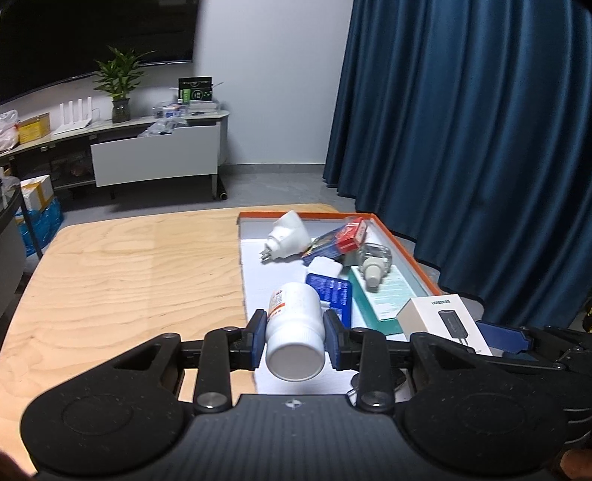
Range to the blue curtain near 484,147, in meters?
Roughly 0.799 meters from the viewpoint.
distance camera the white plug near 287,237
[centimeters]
About 38.5 centimeters.
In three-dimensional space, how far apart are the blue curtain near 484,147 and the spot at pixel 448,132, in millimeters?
They're about 203 millimeters apart.
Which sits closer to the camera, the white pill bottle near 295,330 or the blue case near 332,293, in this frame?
The white pill bottle, it seems.
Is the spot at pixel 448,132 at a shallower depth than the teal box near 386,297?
No
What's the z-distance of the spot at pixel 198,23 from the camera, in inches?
I'd say 44.6 inches.
